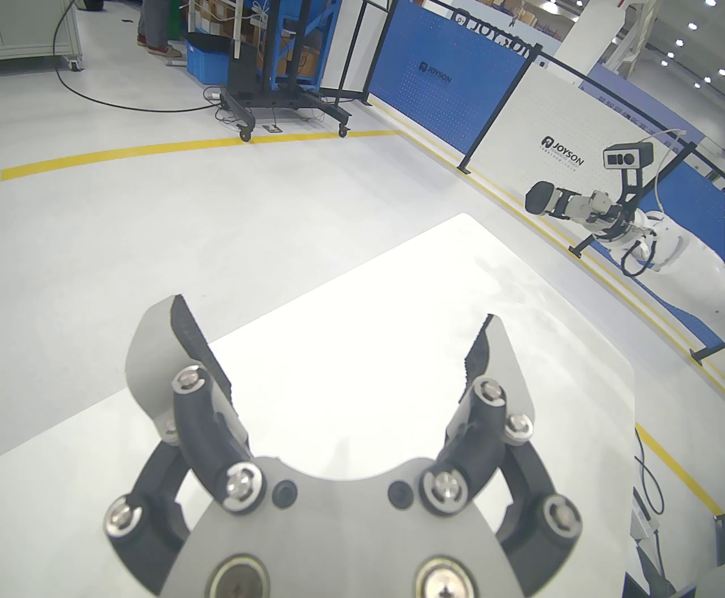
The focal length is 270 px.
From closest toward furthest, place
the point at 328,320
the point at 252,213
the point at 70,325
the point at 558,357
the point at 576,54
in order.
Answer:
the point at 328,320 < the point at 558,357 < the point at 70,325 < the point at 252,213 < the point at 576,54

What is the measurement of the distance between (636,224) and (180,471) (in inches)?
26.22

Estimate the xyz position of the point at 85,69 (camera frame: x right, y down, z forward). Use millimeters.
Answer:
(-1954, -1750, 1769)

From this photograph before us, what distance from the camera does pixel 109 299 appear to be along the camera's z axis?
902 mm

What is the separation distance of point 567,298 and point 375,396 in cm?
236.0

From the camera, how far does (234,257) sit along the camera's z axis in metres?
1.188

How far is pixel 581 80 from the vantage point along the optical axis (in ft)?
6.433

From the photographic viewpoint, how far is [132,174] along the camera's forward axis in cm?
129.1

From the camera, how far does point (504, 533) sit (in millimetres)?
65

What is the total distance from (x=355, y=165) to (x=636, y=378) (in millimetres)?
2555

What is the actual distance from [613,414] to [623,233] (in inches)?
13.69

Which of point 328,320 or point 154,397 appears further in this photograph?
point 328,320

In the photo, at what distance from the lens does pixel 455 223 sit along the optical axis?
27.69 inches

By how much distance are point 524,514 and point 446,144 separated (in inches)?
140.45

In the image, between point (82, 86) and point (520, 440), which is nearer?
point (520, 440)

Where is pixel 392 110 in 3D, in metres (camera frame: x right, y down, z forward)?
(0.557, -2.326, 3.176)

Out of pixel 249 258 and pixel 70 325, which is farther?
pixel 249 258

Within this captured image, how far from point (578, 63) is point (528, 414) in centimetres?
514.2

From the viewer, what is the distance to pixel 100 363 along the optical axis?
2.550 feet

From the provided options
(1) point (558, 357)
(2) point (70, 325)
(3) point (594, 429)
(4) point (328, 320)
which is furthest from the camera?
(2) point (70, 325)

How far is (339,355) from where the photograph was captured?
0.358 meters

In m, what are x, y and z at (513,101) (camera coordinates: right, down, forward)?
(1.517, -1.835, 2.332)

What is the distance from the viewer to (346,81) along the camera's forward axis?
9.700 ft
